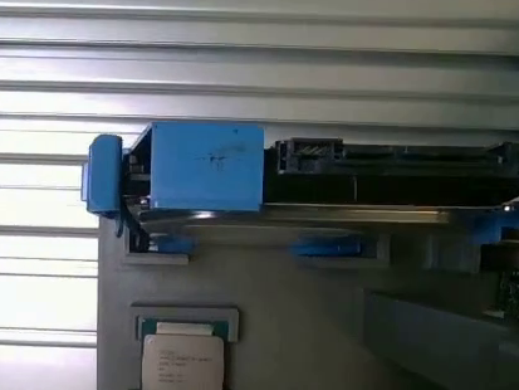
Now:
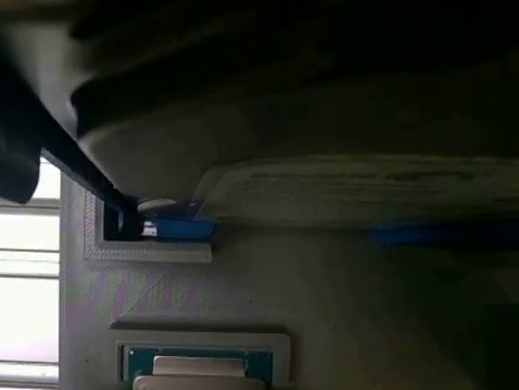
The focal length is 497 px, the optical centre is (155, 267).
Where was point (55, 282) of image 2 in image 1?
[95, 279]
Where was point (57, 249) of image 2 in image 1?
[96, 259]
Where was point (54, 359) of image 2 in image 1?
[93, 327]
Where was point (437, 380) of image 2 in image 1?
[331, 337]
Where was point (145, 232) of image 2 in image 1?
[150, 248]
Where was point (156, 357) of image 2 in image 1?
[158, 324]
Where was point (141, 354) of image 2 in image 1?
[149, 321]
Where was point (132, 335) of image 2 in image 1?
[143, 310]
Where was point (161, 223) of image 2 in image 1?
[160, 243]
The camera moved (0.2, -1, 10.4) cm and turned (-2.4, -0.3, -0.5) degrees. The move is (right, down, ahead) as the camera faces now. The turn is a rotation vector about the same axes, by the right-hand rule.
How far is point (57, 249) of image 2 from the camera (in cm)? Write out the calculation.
Match in image 1: (96, 259)
Lens distortion: small
Corrected for the turn = (96, 259) rotated by (2.4, 0.3, 0.5) degrees = (99, 238)
Shift in x = 99 - 57 = 42 px
Pixels from centre = 99 - 155 = -56 px
Depth = (focal length * move right - pixels from centre * move ahead) / shift = (497 * 0.2 - (-56) * 10.4) / 42 = (99.4 - (-582.4)) / 42 = 681.8 / 42 = 16.2 cm
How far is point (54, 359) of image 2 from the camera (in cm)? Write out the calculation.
Match in image 1: (93, 327)
Lens distortion: small
Corrected for the turn = (93, 327) rotated by (2.4, 0.3, 0.5) degrees = (95, 305)
Shift in y = 305 - 359 = -54 px
Pixels from centre = 305 - 267 = 38 px
Depth = (focal length * move down - pixels from centre * move ahead) / shift = (497 * (-1) - 38 * 10.4) / (-54) = (-497 - 395.2) / (-54) = -892.2 / (-54) = 16.5 cm
